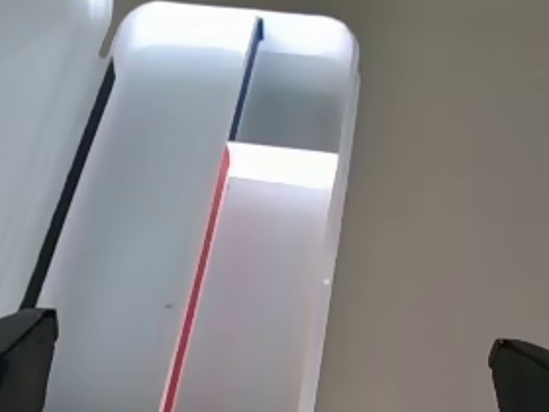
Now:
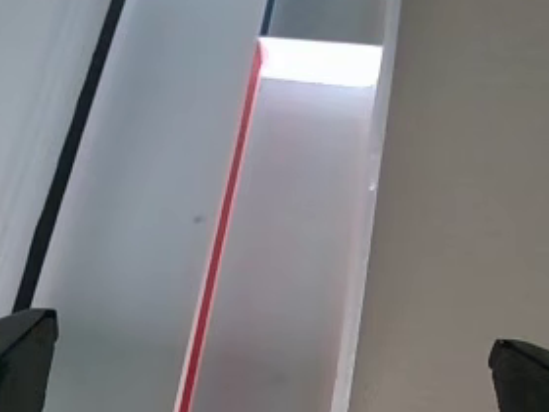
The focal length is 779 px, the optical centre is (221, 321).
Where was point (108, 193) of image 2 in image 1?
[86, 279]
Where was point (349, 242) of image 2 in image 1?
[306, 330]
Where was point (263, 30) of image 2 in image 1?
[232, 135]
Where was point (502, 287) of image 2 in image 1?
[444, 374]
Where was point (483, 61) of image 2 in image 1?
[429, 168]
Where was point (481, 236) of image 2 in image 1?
[425, 327]
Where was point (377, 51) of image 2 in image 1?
[334, 158]
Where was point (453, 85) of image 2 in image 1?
[402, 189]
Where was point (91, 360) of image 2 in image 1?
out of view
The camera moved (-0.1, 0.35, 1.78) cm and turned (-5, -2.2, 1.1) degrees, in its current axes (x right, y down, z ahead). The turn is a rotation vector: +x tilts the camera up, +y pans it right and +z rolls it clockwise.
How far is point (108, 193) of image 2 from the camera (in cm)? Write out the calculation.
Same point in image 1: (86, 279)
Lens distortion: small
Without the rotation = (86, 279) rotated by (5, 2.2, -1.1) degrees = (114, 213)
Parallax in y = 213 - 193 = 20 px
Pixels from centre = 213 - 321 = -108 px
Depth = (focal length × move down - pixels from centre × move ahead) / parallax = (779 × 0.35 - (-108) × 1.78) / 20 = (272.65 - (-192.24)) / 20 = 464.89 / 20 = 23.2 cm
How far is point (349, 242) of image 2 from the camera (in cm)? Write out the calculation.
Same point in image 1: (306, 330)
Lens distortion: small
Without the rotation = (306, 330) rotated by (5, 2.2, -1.1) degrees = (336, 260)
Parallax in y = 260 - 242 = 18 px
Pixels from centre = 260 - 321 = -61 px
Depth = (focal length × move down - pixels from centre × move ahead) / parallax = (779 × 0.35 - (-61) × 1.78) / 18 = (272.65 - (-108.58)) / 18 = 381.23 / 18 = 21.2 cm
